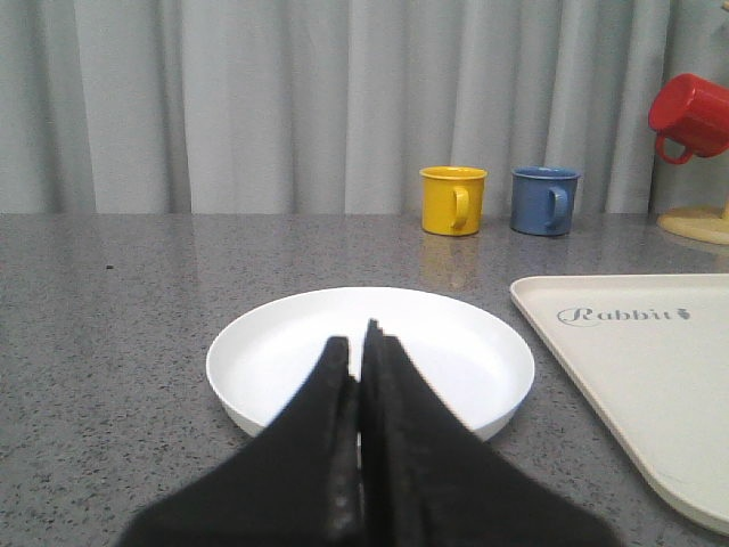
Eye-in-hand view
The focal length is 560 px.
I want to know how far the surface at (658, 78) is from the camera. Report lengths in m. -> 0.702
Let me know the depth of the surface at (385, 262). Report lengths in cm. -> 54.0
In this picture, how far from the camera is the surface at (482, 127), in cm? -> 70.8
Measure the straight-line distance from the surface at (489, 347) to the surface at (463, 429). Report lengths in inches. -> 11.1
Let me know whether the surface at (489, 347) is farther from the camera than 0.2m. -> Yes.
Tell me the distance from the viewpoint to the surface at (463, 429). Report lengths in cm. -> 8.2
